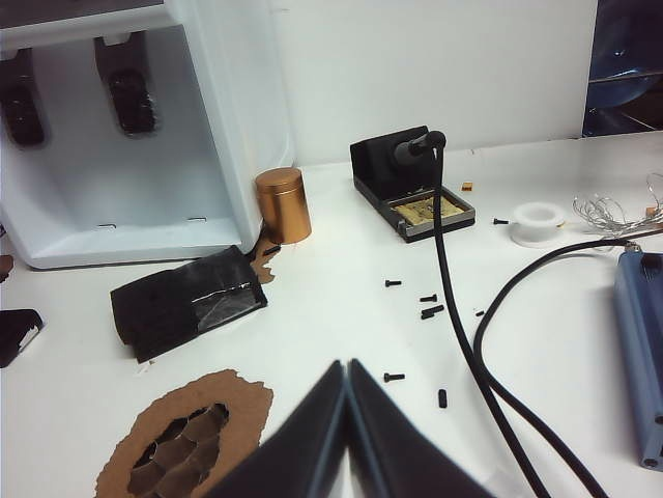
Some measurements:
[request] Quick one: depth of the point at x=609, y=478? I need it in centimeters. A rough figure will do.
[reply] I'd say 24 centimeters.
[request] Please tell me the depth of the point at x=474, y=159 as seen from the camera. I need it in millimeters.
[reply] Maybe 596 millimeters.
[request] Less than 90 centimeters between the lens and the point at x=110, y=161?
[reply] Yes.
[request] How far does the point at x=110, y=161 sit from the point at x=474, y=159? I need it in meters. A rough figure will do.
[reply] Somewhere around 0.42 meters.
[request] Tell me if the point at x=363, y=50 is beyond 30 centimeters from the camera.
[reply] Yes.
